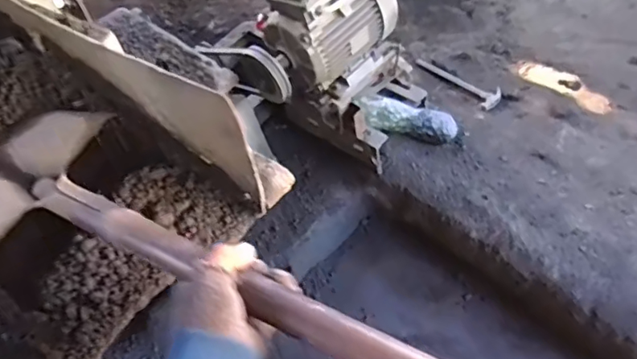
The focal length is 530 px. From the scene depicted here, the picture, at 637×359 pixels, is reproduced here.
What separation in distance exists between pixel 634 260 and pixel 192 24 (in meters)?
1.459

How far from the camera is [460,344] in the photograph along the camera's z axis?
1290 mm

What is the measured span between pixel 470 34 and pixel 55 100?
1.323 meters

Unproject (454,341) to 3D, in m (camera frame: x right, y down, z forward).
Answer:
(0.349, 0.414, 1.299)

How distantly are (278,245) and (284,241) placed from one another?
0.059 ft

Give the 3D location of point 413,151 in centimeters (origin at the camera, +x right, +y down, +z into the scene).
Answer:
(24.8, -6.8, 136.6)

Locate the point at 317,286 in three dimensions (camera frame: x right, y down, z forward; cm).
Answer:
(0.0, 29.8, 143.6)

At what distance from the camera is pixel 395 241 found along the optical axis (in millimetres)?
1447

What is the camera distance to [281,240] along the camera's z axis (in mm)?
1380

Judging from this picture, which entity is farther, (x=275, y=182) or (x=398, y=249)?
(x=398, y=249)

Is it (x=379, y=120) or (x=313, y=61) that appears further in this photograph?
(x=379, y=120)

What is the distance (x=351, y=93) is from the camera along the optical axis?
4.195 feet

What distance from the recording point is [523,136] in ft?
4.602

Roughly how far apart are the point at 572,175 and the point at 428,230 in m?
0.389

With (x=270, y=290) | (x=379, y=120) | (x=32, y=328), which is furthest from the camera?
(x=379, y=120)

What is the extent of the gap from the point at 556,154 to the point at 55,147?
117.4cm

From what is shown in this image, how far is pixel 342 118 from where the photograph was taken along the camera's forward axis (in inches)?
51.67

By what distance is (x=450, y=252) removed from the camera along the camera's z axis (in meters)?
1.330

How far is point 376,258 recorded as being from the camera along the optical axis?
1451 mm

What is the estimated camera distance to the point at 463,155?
4.548 ft

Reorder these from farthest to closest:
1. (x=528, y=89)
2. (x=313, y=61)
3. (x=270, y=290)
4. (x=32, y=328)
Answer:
(x=528, y=89)
(x=313, y=61)
(x=32, y=328)
(x=270, y=290)

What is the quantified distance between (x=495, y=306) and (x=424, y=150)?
1.432 ft

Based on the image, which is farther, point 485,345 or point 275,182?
point 485,345
